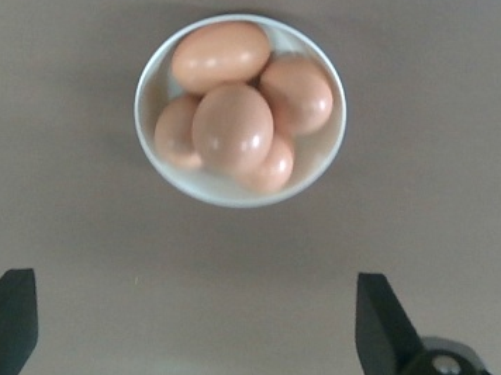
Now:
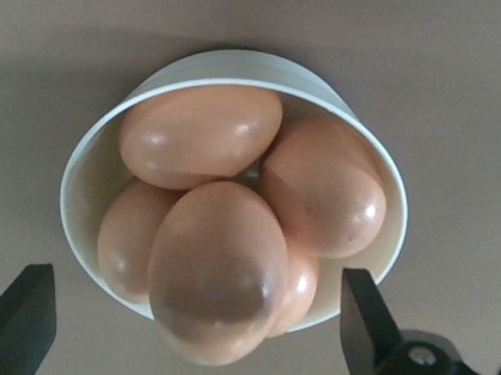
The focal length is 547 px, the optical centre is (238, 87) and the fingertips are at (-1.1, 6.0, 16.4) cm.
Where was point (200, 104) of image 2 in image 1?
[222, 36]
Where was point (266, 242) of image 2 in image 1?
[261, 115]
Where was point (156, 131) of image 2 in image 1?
[195, 53]
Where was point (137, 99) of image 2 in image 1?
[185, 31]
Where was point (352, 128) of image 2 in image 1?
[314, 58]
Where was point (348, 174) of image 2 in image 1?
[311, 80]
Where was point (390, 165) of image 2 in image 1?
[336, 78]
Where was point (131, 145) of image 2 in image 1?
[179, 63]
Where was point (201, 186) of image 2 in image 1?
[222, 85]
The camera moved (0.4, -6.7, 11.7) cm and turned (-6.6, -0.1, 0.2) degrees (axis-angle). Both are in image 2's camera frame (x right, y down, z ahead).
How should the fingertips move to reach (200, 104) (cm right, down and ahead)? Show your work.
In image 1: (222, 36)
Lens distortion: small
Corrected for the turn = (222, 36) rotated by (6.6, 0.1, -0.2) degrees = (222, -28)
Disparity in y = -28 - 104 = -132 px
Pixels from centre = -28 - 87 = -115 px
Depth = (focal length × move down - pixels from centre × move ahead) / disparity = (547 × (-6.7) - (-115) × 11.7) / (-132) = (-3664.9 - (-1345.5)) / (-132) = -2319.4 / (-132) = 17.6 cm
Right of the camera = (x - centre x) × depth / focal length = (200 - 238) × 17.6 / 547 = -1.2 cm
Down from the camera = (y - centre y) × depth / focal length = (104 - 87) × 17.6 / 547 = 0.5 cm
From the fingertips = (right, down, depth) - fingertips = (-1.2, 0.5, 17.6) - (-1.1, 6.0, 16.4) = (-0.1, -5.5, 1.2) cm
Between the fingers? no
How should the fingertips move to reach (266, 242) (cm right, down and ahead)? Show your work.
In image 1: (261, 115)
Lens distortion: small
Corrected for the turn = (261, 115) rotated by (6.6, 0.1, -0.2) degrees = (262, 52)
Disparity in y = 52 - 242 = -190 px
Pixels from centre = 52 - 87 = -35 px
Depth = (focal length × move down - pixels from centre × move ahead) / disparity = (547 × (-6.7) - (-35) × 11.7) / (-190) = (-3664.9 - (-409.5)) / (-190) = -3255.4 / (-190) = 17.1 cm
Right of the camera = (x - centre x) × depth / focal length = (266 - 238) × 17.1 / 547 = 0.9 cm
Down from the camera = (y - centre y) × depth / focal length = (242 - 87) × 17.1 / 547 = 4.8 cm
From the fingertips = (right, down, depth) - fingertips = (0.9, 4.8, 17.1) - (-1.1, 6.0, 16.4) = (2.0, -1.2, 0.7) cm
Between the fingers? maybe
